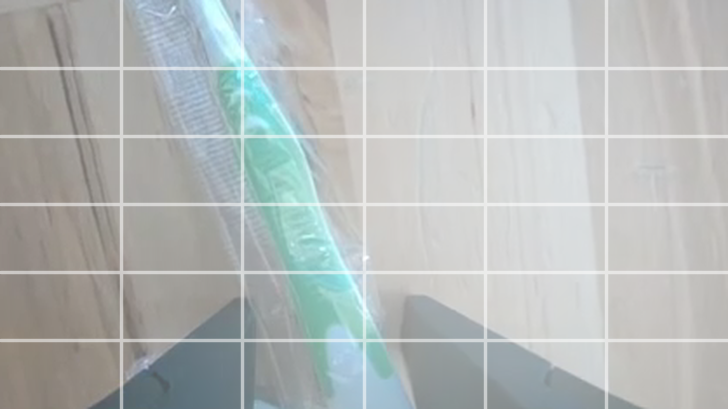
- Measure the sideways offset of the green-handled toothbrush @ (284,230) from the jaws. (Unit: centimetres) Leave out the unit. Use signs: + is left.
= 1.1
